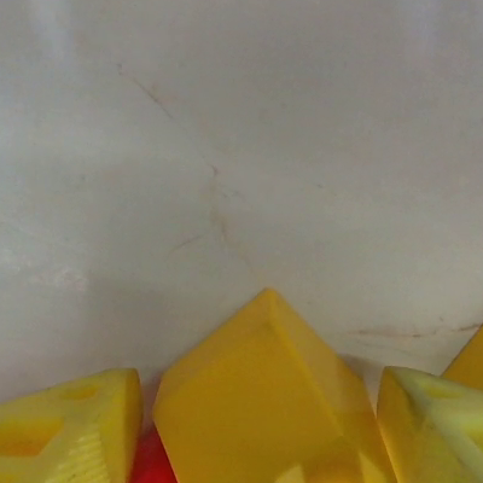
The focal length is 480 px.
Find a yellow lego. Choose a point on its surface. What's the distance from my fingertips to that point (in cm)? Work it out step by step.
Where the fingertips would meet: pixel (261, 393), depth: about 9.4 cm
Yellow lego: pixel (262, 409), depth: about 7.8 cm
Forward = object depth - fingertip depth = 7.8 - 9.4 = -1.6 cm
Right of the fingertips: about 0.0 cm
Down from the fingertips: about -0.3 cm
Total distance = sqrt(forward^2 + right^2 + down^2) = sqrt((-1.6)^2 + 0.0^2 + (-0.3)^2) = 1.6 cm
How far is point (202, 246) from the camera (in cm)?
9.4
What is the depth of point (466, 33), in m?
0.083
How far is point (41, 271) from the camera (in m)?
0.096
